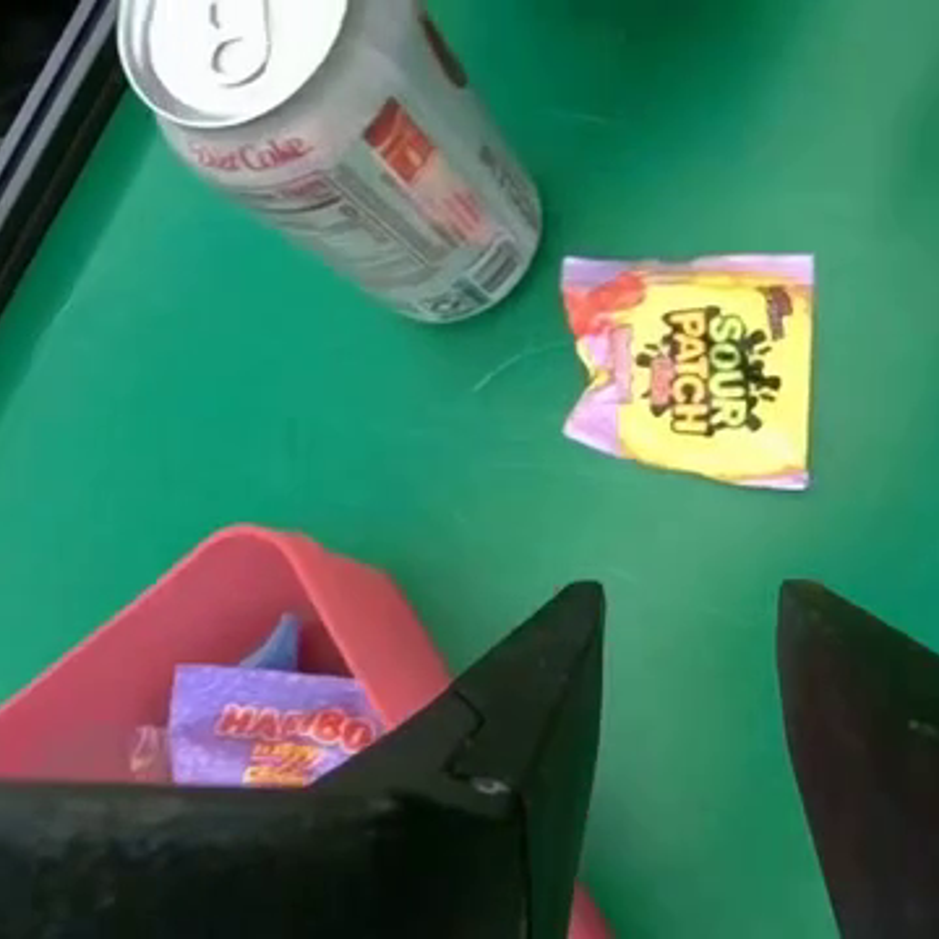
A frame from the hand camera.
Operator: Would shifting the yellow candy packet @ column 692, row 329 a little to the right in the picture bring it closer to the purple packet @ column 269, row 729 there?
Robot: No
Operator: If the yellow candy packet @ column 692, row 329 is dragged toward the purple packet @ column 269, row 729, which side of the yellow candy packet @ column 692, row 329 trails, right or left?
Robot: Right
